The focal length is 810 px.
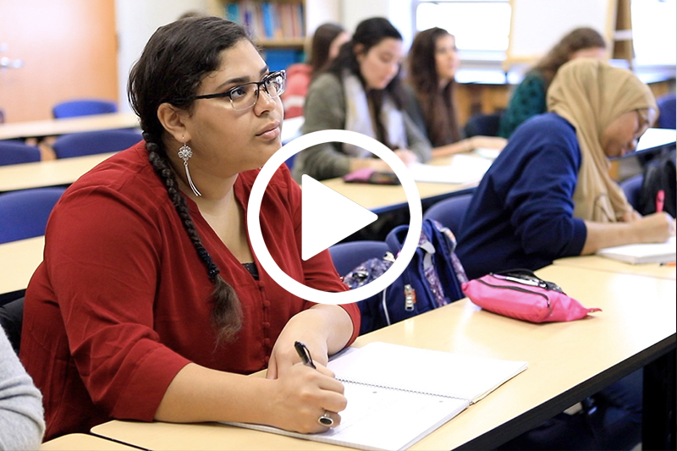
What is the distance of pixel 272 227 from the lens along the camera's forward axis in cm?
154

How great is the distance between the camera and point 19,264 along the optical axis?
2084 mm

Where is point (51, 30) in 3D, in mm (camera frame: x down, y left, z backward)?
(-1638, 2407, -6797)

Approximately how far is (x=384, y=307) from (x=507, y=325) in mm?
323

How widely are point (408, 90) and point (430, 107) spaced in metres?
0.21

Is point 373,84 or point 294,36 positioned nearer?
point 373,84

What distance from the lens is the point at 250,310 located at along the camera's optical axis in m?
1.47

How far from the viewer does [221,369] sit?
1.47 metres

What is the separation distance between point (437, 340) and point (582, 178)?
3.48 feet

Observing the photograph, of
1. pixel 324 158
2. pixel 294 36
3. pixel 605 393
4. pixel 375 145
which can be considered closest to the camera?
pixel 375 145

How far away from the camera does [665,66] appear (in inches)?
242

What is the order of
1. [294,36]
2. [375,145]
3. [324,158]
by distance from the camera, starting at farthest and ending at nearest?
[294,36], [324,158], [375,145]

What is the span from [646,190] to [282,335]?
2.23m

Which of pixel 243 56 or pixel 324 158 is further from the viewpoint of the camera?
pixel 324 158

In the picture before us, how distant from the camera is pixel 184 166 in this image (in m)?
1.42

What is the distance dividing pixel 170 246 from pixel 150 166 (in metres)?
0.15

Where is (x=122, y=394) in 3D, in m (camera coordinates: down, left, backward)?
(0.26, 0.33, -1.24)

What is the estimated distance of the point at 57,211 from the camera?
1314 millimetres

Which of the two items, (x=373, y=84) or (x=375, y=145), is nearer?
(x=375, y=145)

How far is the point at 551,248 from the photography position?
7.72ft

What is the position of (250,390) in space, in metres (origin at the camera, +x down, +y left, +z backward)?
(0.25, 0.13, -1.23)

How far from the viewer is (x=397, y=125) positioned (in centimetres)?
394

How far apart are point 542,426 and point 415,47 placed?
10.3 feet
